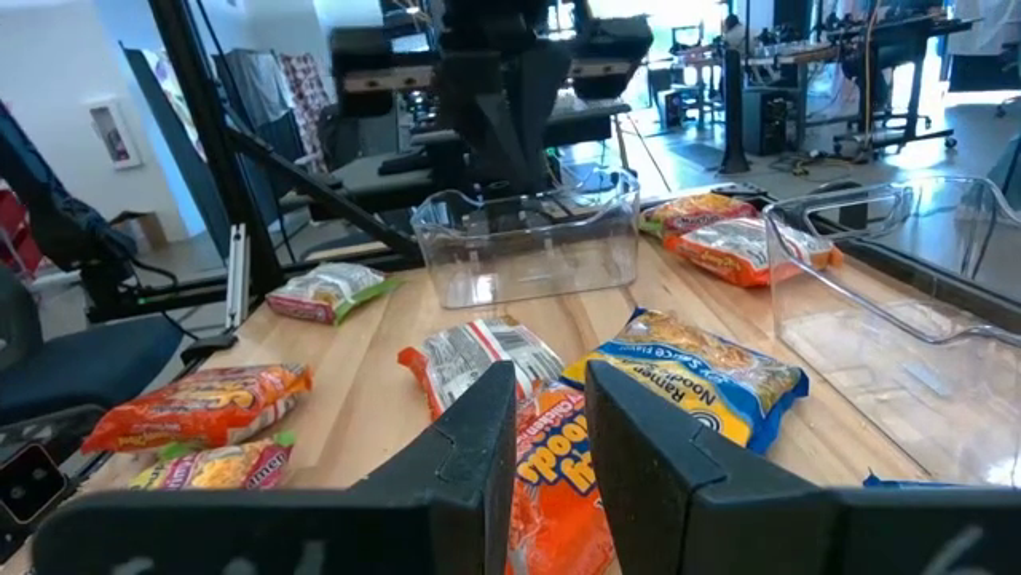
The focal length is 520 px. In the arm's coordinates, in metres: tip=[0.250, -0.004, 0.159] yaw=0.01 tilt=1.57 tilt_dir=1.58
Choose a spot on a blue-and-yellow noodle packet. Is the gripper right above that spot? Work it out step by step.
Blue-and-yellow noodle packet: at (725, 382)
Where the gripper would land: below the image
Gap right in the image ≈ 0.113 m
Gap up in the image ≈ 0.200 m
Image right, in the arm's axes = (cos(yaw), sin(yaw)) = (cos(0.01), sin(0.01)) = (1.000, 0.010)
Image up, in the arm's axes = (-sin(yaw), cos(yaw)) = (-0.010, 1.000)
Move = gap right * image right + gap up * image up = 0.113 * (1.000, 0.010) + 0.200 * (-0.010, 1.000) = (0.111, 0.201) m
Target = tip + move = (0.250, -0.004) + (0.111, 0.201) = (0.361, 0.197) m
Distance to move = sqrt(0.111^2 + 0.201^2) = 0.230 m
Lined up (within 0.02 m)? 0.230 >= 0.02, so no
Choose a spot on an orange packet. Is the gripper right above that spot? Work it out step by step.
Orange packet: at (217, 406)
Where the gripper would land: below the image
Gap right in the image ≈ -0.252 m
Gap up in the image ≈ 0.239 m
Image right, in the arm's axes = (cos(yaw), sin(yaw)) = (cos(0.01), sin(0.01)) = (1.000, 0.010)
Image up, in the arm's axes = (-sin(yaw), cos(yaw)) = (-0.010, 1.000)
Move = gap right * image right + gap up * image up = -0.252 * (1.000, 0.010) + 0.239 * (-0.010, 1.000) = (-0.254, 0.236) m
Target = tip + move = (0.250, -0.004) + (-0.254, 0.236) = (-0.004, 0.232) m
Distance to move = sqrt((-0.254)^2 + 0.236^2) = 0.347 m
Lined up (within 0.02 m)? 0.347 >= 0.02, so no
